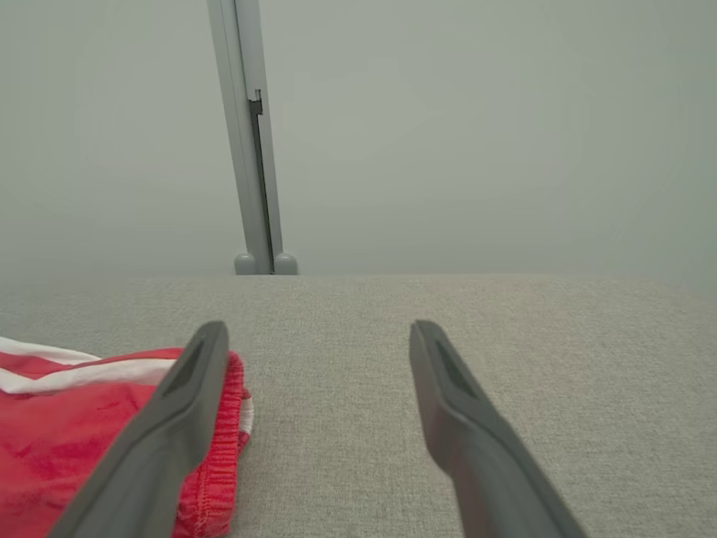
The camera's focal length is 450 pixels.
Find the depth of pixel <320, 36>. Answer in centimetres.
62.5 cm.

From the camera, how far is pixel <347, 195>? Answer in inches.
28.8 in.

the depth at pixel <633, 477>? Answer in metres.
0.242 m.

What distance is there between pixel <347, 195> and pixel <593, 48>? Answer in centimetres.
38.0 cm.

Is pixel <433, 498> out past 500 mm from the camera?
No.

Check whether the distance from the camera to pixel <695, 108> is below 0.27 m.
No.

